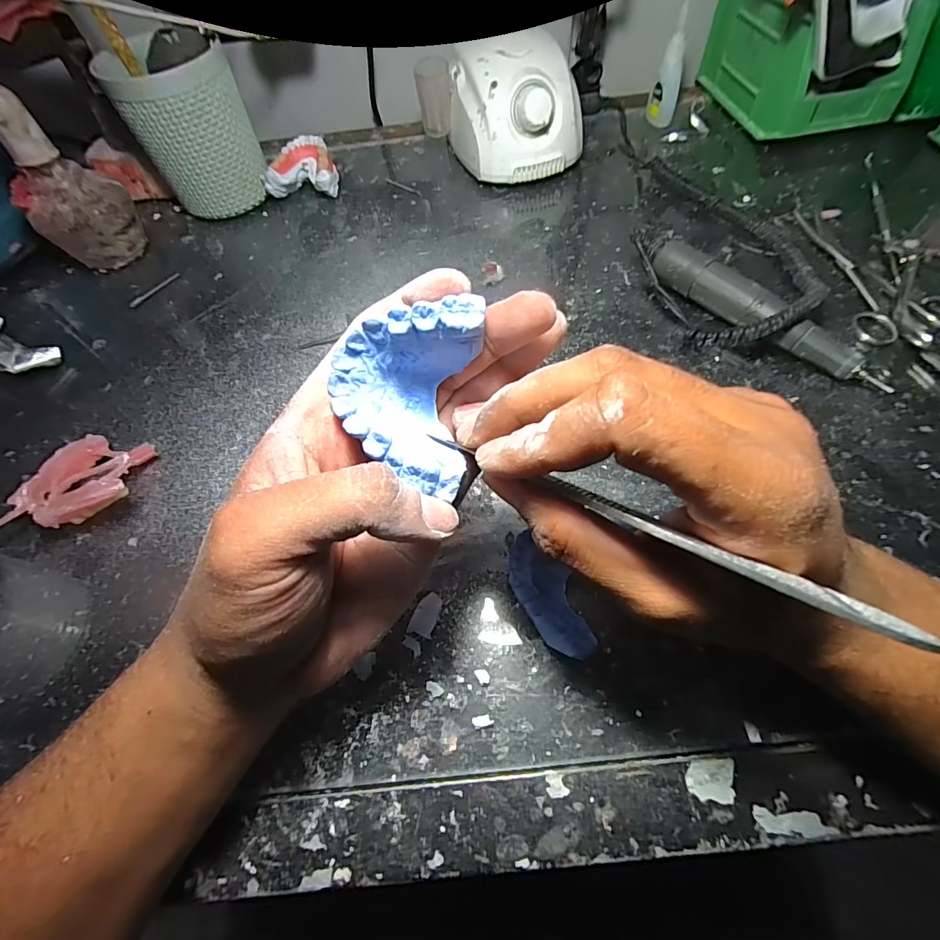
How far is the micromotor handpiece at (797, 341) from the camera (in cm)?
29.3
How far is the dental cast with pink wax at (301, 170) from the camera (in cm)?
41.5
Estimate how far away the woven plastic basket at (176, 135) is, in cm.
38.2
